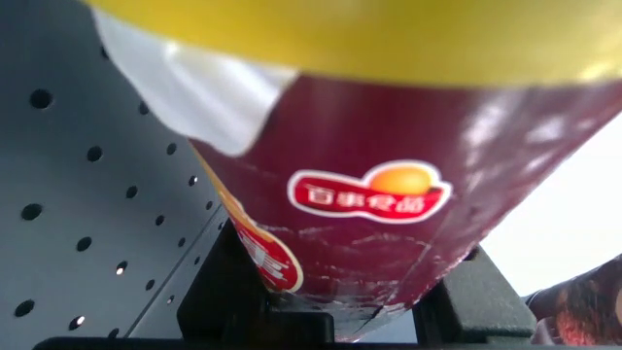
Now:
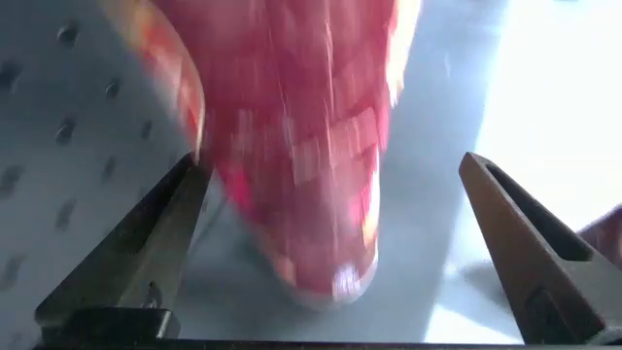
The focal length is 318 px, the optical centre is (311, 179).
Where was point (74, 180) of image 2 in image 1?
[127, 246]
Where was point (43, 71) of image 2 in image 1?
[115, 155]
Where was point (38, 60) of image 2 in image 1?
[113, 147]
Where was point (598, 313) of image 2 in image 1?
on the gripper
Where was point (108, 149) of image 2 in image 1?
[157, 213]
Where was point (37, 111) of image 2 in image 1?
[106, 191]
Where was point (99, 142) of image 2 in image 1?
[151, 209]
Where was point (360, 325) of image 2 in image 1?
out of view
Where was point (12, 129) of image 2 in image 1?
[85, 211]
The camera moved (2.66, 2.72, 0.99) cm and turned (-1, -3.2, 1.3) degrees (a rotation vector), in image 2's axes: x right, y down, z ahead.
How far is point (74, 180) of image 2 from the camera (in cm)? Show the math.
Same point in image 1: (127, 246)
Lens distortion: small
With the camera's turn undone = (127, 246) rotated by (1, 3.2, -1.3) degrees = (152, 242)
Parallax in x = 152 - 74 = 78 px
Pixels from centre = 152 - 311 = -159 px
Depth = (focal length · move right - pixels from centre · move ahead) / parallax = (318 · 2.66 - (-159) · 0.99) / 78 = (845.88 - (-157.41)) / 78 = 1003.29 / 78 = 12.9 cm
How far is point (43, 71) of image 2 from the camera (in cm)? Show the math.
Same point in image 1: (115, 155)
Lens distortion: small
With the camera's turn undone = (115, 155) rotated by (1, 3.2, -1.3) degrees = (138, 154)
Parallax in x = 138 - 43 = 95 px
Pixels from centre = 138 - 311 = -173 px
Depth = (focal length · move right - pixels from centre · move ahead) / parallax = (318 · 2.66 - (-173) · 0.99) / 95 = (845.88 - (-171.27)) / 95 = 1017.15 / 95 = 10.7 cm
